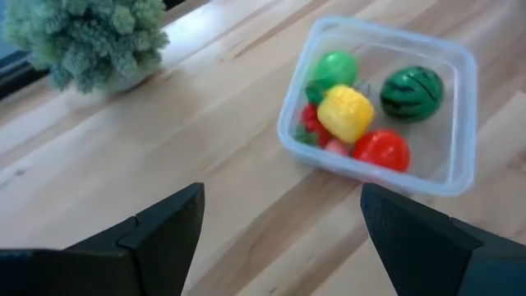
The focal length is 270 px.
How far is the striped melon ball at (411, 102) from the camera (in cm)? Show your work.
Actual size: about 5.9 cm
Opposite edges: (411, 66), (411, 122)
Size in the image = 122 - 66 = 56 px
Depth = focal length * actual size / size in the image = 270 * 5.9 / 56 = 28.4 cm
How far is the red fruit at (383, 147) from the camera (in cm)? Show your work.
Actual size: about 5.2 cm
Opposite edges: (358, 140), (410, 155)
Size in the image = sqrt((410 - 358)^2 + (155 - 140)^2) = 54 px
Depth = focal length * actual size / size in the image = 270 * 5.2 / 54 = 26.0 cm
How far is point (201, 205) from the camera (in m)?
0.101
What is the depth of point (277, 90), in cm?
34.6
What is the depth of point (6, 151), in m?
0.339
